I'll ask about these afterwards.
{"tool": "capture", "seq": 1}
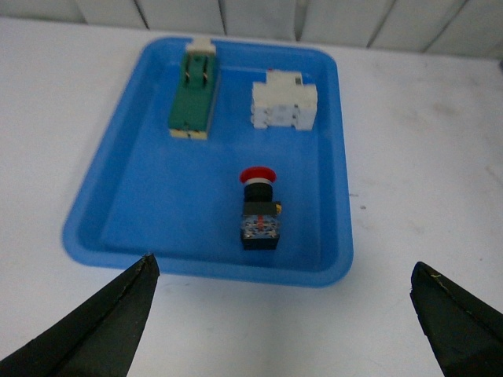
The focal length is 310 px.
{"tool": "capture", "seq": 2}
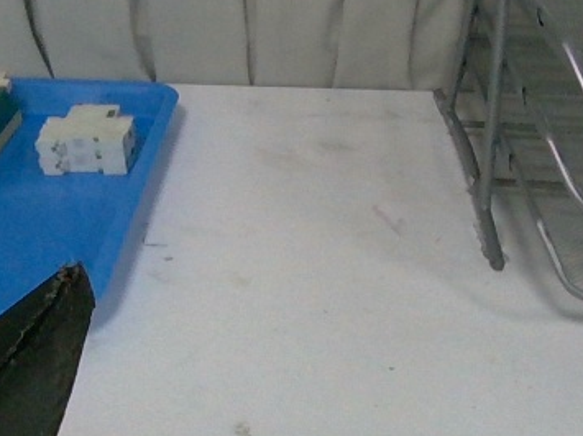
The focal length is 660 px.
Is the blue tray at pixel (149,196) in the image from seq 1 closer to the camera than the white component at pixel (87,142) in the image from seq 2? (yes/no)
Yes
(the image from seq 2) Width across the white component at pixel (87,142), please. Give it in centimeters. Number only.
8.5
